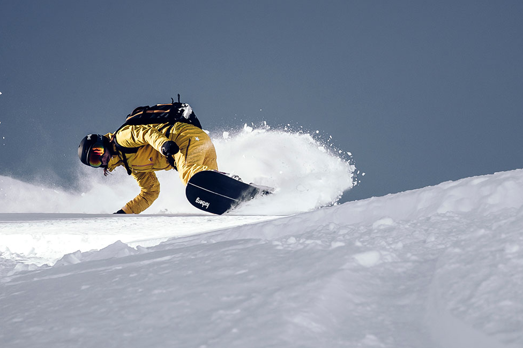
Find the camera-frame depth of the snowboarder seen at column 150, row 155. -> About 16 feet.
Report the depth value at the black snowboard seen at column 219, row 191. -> About 14 feet.
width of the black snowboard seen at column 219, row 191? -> About 1 foot.
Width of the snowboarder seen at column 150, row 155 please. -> About 2 feet.
